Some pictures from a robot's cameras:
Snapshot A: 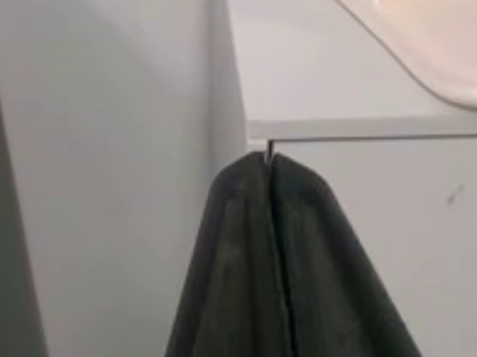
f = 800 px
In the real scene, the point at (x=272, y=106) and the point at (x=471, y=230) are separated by 4.3 inches, point to point.
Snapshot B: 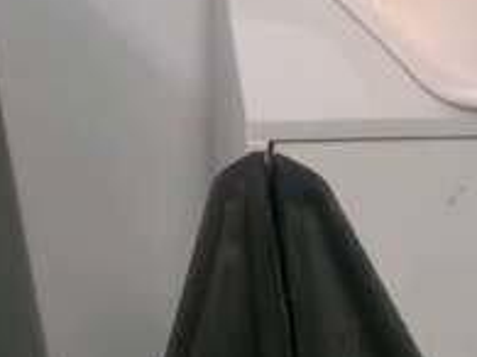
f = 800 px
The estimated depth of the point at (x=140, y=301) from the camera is 28.6 inches.
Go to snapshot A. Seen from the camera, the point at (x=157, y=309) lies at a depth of 29.1 inches.
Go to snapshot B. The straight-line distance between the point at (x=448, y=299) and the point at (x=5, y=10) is 13.8 inches.
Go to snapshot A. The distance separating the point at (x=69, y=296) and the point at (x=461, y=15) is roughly 18.4 inches.
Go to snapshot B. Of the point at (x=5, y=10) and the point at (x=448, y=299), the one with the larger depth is the point at (x=5, y=10).
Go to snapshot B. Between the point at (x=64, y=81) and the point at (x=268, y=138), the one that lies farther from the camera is the point at (x=64, y=81).
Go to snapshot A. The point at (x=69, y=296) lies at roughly 28.1 inches from the camera.
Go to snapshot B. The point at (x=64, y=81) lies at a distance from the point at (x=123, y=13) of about 2.7 inches.
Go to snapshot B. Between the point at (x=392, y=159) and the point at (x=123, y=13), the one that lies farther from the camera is the point at (x=123, y=13).
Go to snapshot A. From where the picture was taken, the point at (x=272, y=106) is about 12.7 inches away.
